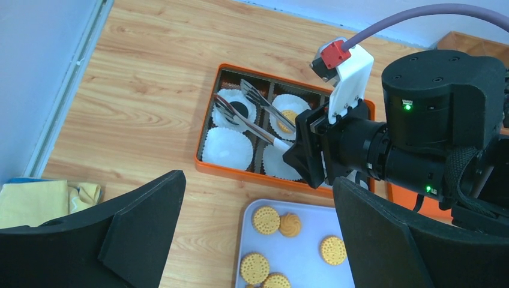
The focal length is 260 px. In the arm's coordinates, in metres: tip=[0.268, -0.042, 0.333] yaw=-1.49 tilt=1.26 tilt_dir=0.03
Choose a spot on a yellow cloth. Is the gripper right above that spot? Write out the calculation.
Yellow cloth: pixel (36, 201)
Spot straight below the gripper: (224, 225)
Offset right in the image ≈ -0.271 m
Offset up in the image ≈ 0.017 m
Image right, in the arm's axes = (cos(yaw), sin(yaw)) = (cos(-1.49), sin(-1.49)) = (0.081, -0.997)
Image up, in the arm's axes = (-sin(yaw), cos(yaw)) = (0.997, 0.081)
Move = offset right × image right + offset up × image up = -0.271 × (0.081, -0.997) + 0.017 × (0.997, 0.081) = (-0.005, 0.272) m
Goal = tip + move = (0.268, -0.042) + (-0.005, 0.272) = (0.263, 0.230) m
Length of the move = √((-0.005)² + 0.272²) = 0.272 m
Lined up (within 0.02 m)? 0.272 ≥ 0.02, so no
